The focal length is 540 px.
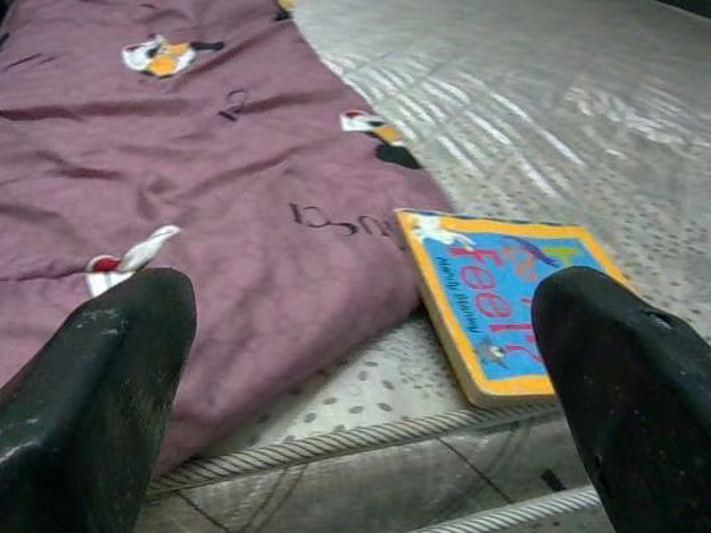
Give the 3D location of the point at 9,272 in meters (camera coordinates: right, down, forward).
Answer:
(-0.217, 0.004, 0.329)

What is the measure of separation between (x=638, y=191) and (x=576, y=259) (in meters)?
0.226

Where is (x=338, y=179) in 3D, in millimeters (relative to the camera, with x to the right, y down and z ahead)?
(-14, -72, 447)

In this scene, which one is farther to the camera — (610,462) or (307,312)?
(307,312)

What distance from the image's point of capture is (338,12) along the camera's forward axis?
106.0 centimetres

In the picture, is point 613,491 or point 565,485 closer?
point 613,491

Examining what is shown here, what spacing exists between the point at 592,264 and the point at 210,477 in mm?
324

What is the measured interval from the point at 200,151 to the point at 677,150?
598 mm

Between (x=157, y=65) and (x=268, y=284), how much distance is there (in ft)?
1.605

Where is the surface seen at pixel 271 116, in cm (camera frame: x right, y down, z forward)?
(-8.9, -15.8, 56.2)

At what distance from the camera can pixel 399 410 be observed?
1.021 ft

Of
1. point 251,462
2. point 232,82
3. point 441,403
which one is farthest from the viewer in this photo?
point 232,82

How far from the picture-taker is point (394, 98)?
0.714 meters

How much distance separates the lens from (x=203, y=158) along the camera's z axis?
47.3 centimetres

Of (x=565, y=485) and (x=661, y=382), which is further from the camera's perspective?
(x=565, y=485)

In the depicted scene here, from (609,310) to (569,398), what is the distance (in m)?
0.019

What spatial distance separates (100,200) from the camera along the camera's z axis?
0.401m

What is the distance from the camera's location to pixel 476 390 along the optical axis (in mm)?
303

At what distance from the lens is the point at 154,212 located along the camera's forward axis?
1.286 feet

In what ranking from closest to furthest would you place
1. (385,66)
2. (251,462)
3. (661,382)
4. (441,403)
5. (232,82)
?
(661,382) < (251,462) < (441,403) < (232,82) < (385,66)

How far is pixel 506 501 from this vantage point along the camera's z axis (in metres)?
0.335

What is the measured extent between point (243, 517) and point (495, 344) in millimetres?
173

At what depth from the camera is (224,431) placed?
257 millimetres
